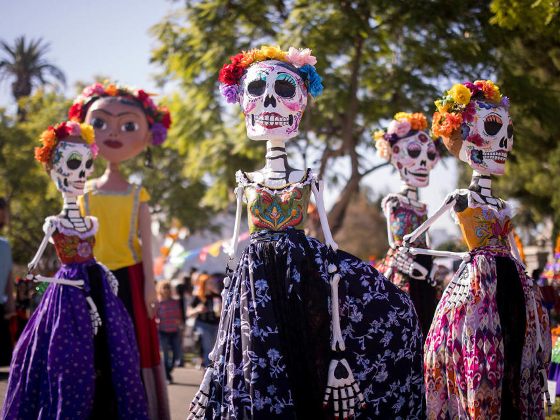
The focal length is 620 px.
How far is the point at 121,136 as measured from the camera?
21.2 ft

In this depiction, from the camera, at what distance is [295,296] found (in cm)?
393

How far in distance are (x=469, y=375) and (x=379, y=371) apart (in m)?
0.80

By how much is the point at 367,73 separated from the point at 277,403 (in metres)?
9.71

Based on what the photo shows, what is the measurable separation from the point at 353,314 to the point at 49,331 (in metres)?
2.43

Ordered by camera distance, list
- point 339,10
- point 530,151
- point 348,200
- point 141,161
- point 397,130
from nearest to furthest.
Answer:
point 397,130
point 339,10
point 348,200
point 530,151
point 141,161

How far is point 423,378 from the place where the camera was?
4065 millimetres

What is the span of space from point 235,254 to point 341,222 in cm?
927

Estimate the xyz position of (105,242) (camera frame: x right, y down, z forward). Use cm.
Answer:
(-168, 31, 594)

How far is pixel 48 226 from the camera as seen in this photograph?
5.19 metres

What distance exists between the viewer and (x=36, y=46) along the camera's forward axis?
3139 centimetres

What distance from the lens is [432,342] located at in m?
4.61

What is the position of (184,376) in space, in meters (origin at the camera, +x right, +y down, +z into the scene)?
(-1.60, 2.77, 10.31)

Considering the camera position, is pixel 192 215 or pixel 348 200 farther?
pixel 192 215

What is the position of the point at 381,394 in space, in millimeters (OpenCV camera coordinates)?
(626, 1140, 3847)

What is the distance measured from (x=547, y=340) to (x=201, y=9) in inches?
379

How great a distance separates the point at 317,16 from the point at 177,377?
6.57m

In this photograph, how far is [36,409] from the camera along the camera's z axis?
15.3ft

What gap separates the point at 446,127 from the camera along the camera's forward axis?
5000 mm

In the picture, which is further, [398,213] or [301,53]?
[398,213]

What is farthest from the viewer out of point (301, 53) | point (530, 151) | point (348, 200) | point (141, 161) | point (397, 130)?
point (141, 161)

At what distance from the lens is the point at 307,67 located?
15.2 feet

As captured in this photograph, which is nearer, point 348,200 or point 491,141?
point 491,141
